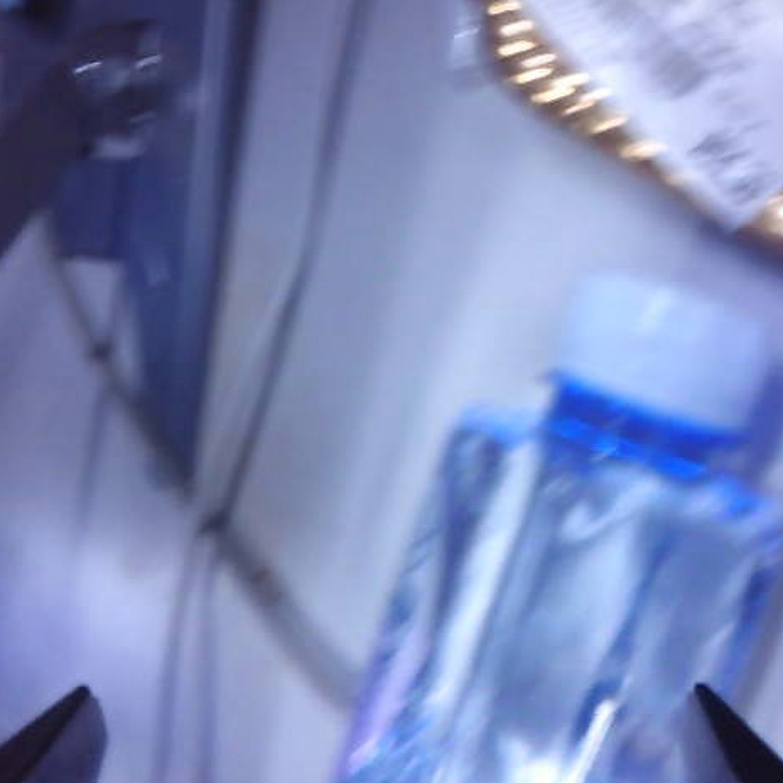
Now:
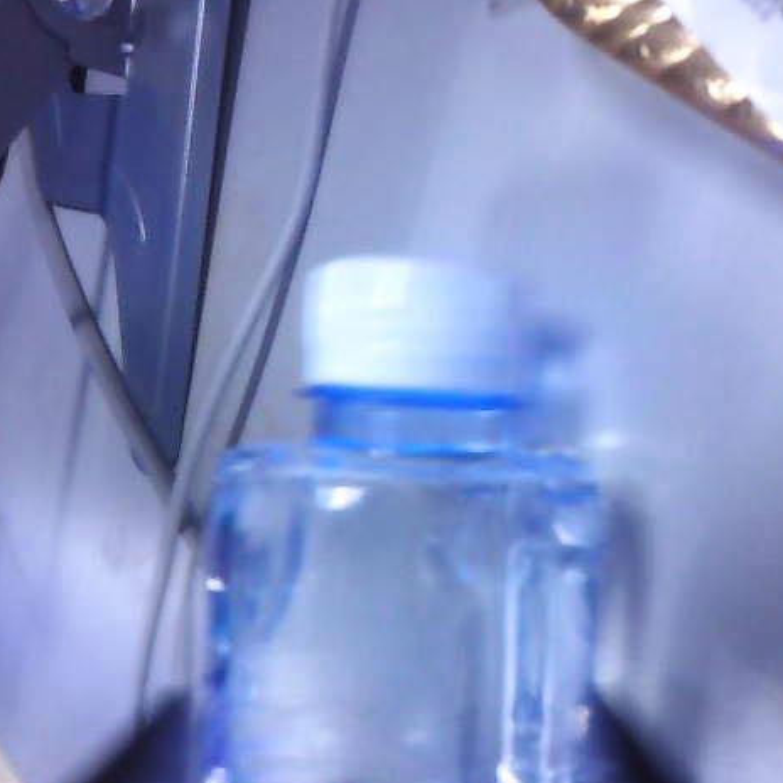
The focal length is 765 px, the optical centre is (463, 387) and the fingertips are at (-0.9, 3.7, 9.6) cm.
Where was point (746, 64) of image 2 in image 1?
[653, 131]
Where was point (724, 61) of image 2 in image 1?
[645, 128]
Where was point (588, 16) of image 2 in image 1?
[533, 97]
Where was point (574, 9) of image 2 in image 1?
[522, 92]
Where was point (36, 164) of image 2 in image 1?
[53, 222]
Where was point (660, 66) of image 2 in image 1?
[591, 133]
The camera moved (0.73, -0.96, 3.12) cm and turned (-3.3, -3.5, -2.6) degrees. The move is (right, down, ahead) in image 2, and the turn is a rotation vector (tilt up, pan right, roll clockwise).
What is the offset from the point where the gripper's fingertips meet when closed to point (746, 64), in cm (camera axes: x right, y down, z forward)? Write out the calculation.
Same point in image 1: (653, 131)
Lens distortion: small
Corrected for the turn = (653, 131) rotated by (3.3, 3.5, 2.6) degrees = (721, 86)
Parallax in x = 721 − 746 = -25 px
Pixels from centre = 721 − 463 = 258 px
Depth = (focal length × move right − pixels from centre × move ahead) / parallax = (765 × 0.73 − 258 × 3.12) / (-25) = (558.45 − 804.96) / (-25) = -246.51 / (-25) = 9.9 cm
Right of the camera = (x − centre x) × depth / focal length = (746 − 463) × 9.9 / 765 = 3.7 cm
Down from the camera = (y − centre y) × depth / focal length = (64 − 387) × 9.9 / 765 = -4.2 cm
Offset = (right, down, depth) − fingertips = (3.7, -4.2, 9.9) − (-0.9, 3.7, 9.6) = (4.6, -7.9, 0.3) cm
Between the fingers? no
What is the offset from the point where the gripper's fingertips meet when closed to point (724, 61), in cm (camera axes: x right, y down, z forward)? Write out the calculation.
Same point in image 1: (645, 128)
Lens distortion: small
Corrected for the turn = (645, 128) rotated by (3.3, 3.5, 2.6) degrees = (713, 83)
Parallax in y = 83 − 61 = 22 px
Pixels from centre = 83 − 387 = -304 px
Depth = (focal length × move down − pixels from centre × move ahead) / parallax = (765 × (-0.96) − (-304) × 3.12) / 22 = (-734.4 − (-948.48)) / 22 = 214.08 / 22 = 9.7 cm
Right of the camera = (x − centre x) × depth / focal length = (724 − 463) × 9.7 / 765 = 3.3 cm
Down from the camera = (y − centre y) × depth / focal length = (61 − 387) × 9.7 / 765 = -4.1 cm
Offset = (right, down, depth) − fingertips = (3.3, -4.1, 9.7) − (-0.9, 3.7, 9.6) = (4.2, -7.8, 0.1) cm
Between the fingers? no
